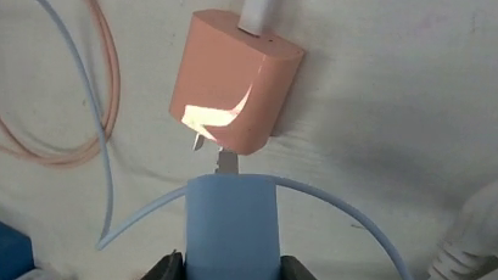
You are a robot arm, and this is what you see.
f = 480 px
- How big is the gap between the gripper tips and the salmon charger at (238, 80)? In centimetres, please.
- About 6.9 cm
